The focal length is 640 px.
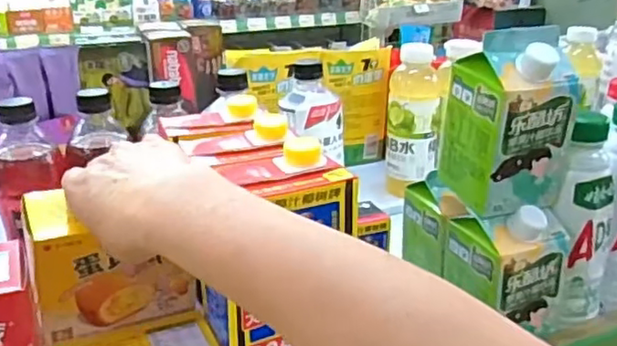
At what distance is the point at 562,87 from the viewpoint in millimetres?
473

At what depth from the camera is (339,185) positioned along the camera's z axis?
1.341ft

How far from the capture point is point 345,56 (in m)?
0.871

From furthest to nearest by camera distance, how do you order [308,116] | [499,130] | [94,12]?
[94,12]
[308,116]
[499,130]

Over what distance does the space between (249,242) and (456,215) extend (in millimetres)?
289

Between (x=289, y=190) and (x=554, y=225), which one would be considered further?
(x=554, y=225)

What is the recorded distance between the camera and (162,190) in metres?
0.332

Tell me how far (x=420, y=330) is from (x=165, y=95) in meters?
0.424

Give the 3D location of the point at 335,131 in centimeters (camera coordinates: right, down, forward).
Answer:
(2.8, -4.4, 65.8)

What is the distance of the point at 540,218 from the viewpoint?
0.500 m

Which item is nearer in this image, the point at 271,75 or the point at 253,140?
the point at 253,140

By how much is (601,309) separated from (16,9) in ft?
6.526

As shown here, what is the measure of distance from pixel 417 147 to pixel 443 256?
0.267m

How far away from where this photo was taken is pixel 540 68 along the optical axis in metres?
0.460

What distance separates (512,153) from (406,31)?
637 mm

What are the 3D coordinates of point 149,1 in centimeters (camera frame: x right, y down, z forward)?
(-52.2, -56.4, 207.7)

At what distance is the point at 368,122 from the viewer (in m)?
0.937

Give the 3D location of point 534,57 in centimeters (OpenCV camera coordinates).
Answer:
(16.3, -8.3, 45.8)

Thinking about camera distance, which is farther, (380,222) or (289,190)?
(380,222)

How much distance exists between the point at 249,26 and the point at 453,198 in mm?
1785

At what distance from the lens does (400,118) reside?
0.815m

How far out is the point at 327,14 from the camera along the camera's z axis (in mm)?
2322

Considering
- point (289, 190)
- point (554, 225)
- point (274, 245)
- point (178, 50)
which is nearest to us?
point (274, 245)
